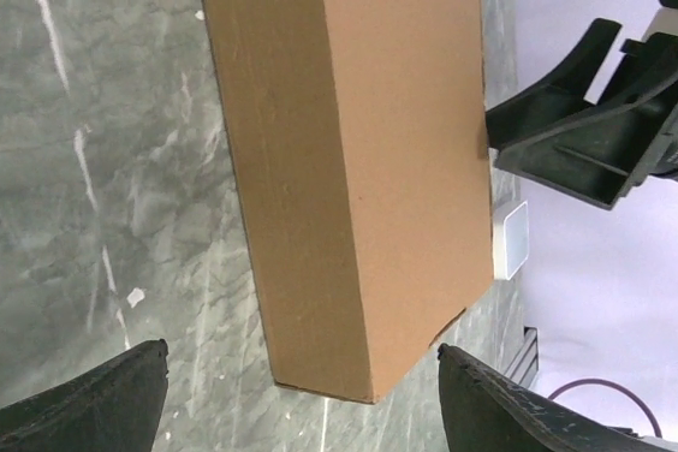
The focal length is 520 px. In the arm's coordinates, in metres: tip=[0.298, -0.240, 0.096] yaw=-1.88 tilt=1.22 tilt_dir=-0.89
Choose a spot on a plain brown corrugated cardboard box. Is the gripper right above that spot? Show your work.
Plain brown corrugated cardboard box: at (350, 75)
Going straight down, the gripper lands at: (122, 337)
Gap right in the picture ≈ 0.052 m
Gap up in the picture ≈ 0.103 m
Picture right, in the arm's axes = (cos(yaw), sin(yaw)) = (cos(-1.88), sin(-1.88)) = (-0.304, -0.953)
Picture up, in the arm's axes = (-sin(yaw), cos(yaw)) = (0.953, -0.304)
Move = gap right × picture right + gap up × picture up = 0.052 × (-0.304, -0.953) + 0.103 × (0.953, -0.304) = (0.082, -0.081) m
New position = tip + move = (0.298, -0.240) + (0.082, -0.081) = (0.380, -0.321) m
Distance to move = √(0.082² + (-0.081)²) = 0.115 m
Lined up (within 0.02 m)? 0.115 ≥ 0.02, so no
